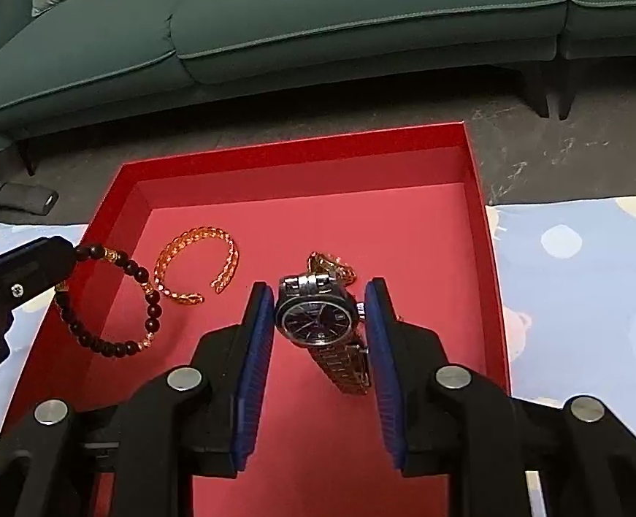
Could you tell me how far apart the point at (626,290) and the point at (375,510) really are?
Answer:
16.9 centimeters.
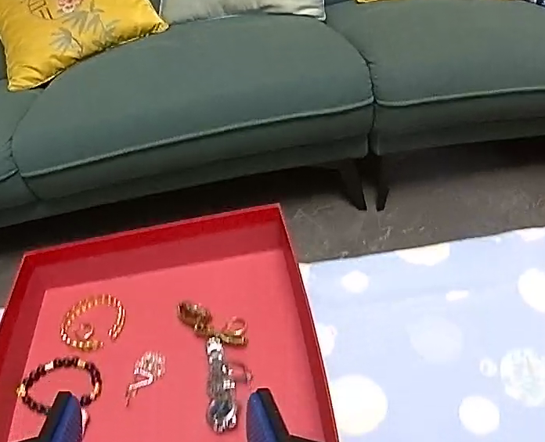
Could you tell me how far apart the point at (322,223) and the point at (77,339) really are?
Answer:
77.0 centimeters.
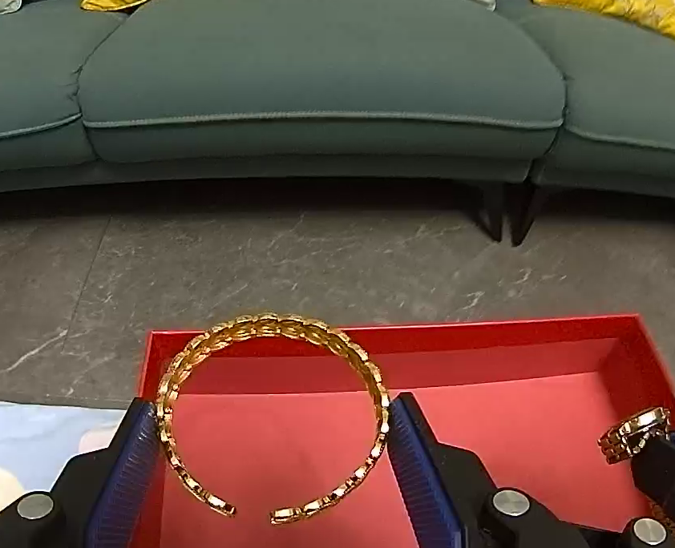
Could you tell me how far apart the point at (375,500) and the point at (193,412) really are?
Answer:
9.3 centimeters.
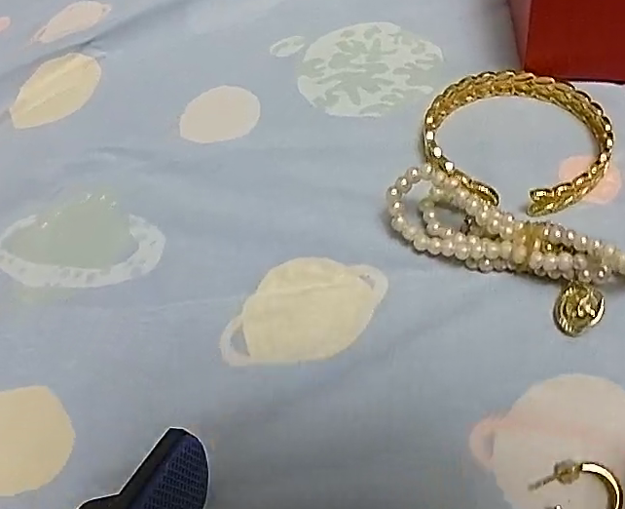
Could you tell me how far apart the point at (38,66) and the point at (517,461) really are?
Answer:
25.6 centimeters.
